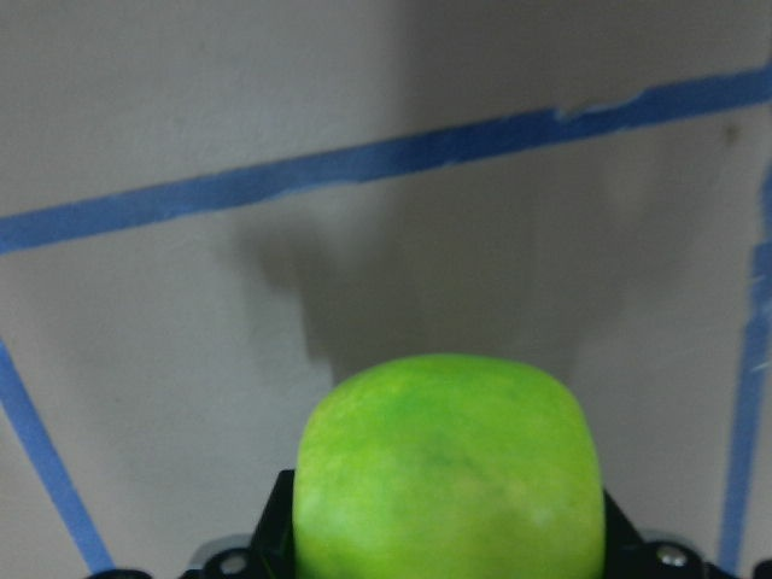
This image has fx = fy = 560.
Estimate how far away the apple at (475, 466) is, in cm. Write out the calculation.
Actual span ≈ 7.4 cm
Endpoints: (297, 466), (597, 466)
Span in pixels = 597 - 297 = 300 px
Depth = focal length * actual span / span in pixels = 560 * 7.4 / 300 = 13.8 cm
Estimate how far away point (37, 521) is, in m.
0.200
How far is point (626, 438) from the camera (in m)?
0.201
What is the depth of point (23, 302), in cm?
16.5
